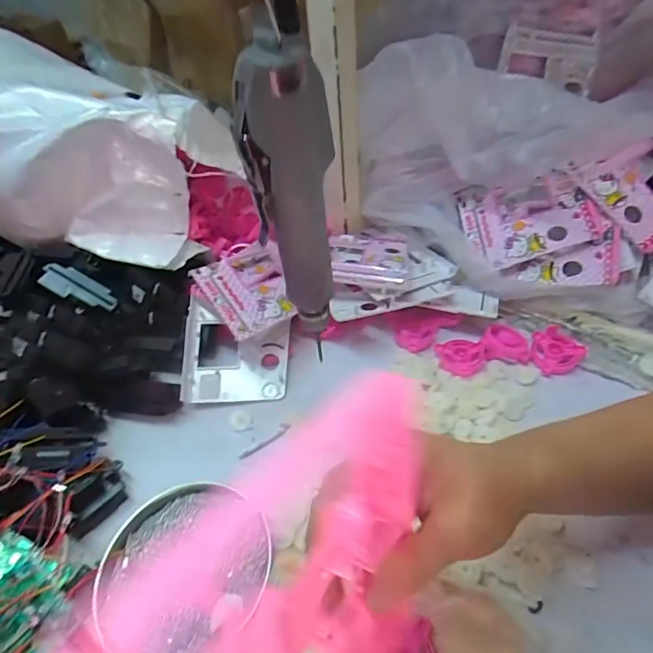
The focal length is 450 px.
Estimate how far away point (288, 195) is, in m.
0.252
